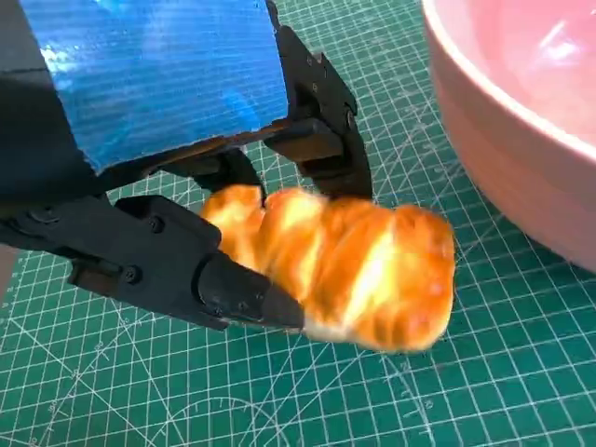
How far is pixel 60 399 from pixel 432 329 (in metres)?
0.175

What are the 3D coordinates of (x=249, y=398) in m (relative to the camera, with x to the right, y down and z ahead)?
(-0.021, 0.075, 0.158)

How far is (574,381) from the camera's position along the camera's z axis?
0.451 ft

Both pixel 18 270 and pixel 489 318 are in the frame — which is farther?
pixel 18 270

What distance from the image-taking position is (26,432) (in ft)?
0.555

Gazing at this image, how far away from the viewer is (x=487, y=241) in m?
0.174

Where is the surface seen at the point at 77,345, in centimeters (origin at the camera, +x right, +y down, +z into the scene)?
(-11.4, 6.2, 18.8)

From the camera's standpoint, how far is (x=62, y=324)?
0.197 m

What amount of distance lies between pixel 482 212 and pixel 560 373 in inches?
3.04

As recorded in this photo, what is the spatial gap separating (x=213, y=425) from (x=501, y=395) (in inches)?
4.61

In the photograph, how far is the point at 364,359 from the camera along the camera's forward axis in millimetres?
157

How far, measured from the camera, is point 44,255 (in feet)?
0.745

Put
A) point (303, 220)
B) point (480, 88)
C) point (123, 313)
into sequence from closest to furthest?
1. point (480, 88)
2. point (303, 220)
3. point (123, 313)

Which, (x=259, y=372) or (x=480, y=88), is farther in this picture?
(x=259, y=372)

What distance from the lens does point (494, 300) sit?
159 millimetres

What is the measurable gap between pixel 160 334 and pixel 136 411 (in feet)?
0.114

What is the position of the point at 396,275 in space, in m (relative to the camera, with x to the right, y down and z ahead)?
(0.034, 0.017, 0.126)

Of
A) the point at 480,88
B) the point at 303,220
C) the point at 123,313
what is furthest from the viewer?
the point at 123,313

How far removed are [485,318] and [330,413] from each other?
0.077 meters

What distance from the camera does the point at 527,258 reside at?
165mm

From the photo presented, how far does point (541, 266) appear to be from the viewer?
0.532 ft

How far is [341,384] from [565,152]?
0.118 metres
